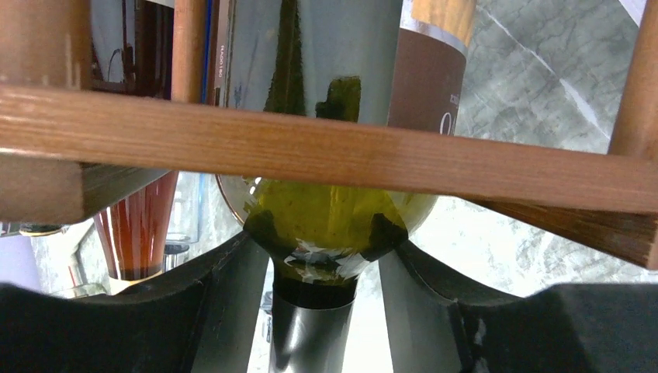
(1) Camera-to-point at column 157, row 294 range?
Solution: approximately 6.6 cm
(2) At what distance from the camera does the point at column 125, row 204 appear?
Solution: approximately 19.7 cm
(3) How much distance separates the camera from the point at column 178, row 330?
Solution: approximately 6.3 cm
(4) Depth reading at the point at column 339, row 256?
Solution: approximately 9.4 cm
(5) is the camera less than 23 cm away from the point at column 237, row 199
(yes/no)
Solution: yes
(6) distance from the point at column 317, row 214 to the point at column 339, row 256?
Solution: approximately 1.5 cm
(7) How far is the point at column 317, row 214 from me, looking through this camera?
Solution: approximately 8.7 cm
